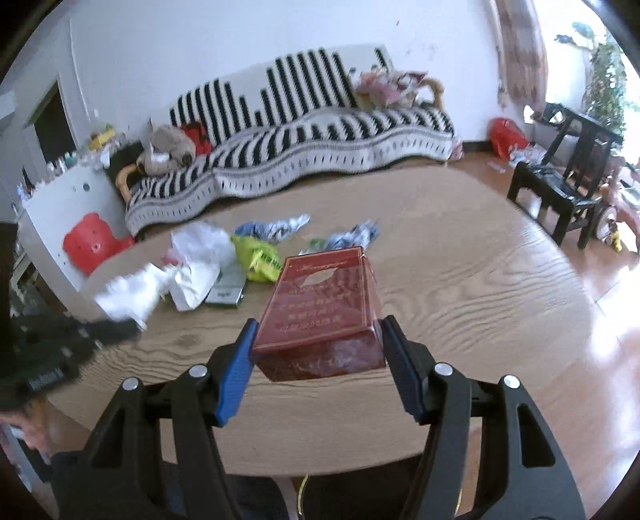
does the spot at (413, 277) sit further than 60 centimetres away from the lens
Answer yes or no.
No
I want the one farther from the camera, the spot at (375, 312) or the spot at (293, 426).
The spot at (293, 426) sits farther back.
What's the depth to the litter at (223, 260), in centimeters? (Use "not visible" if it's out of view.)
34.4 centimetres.
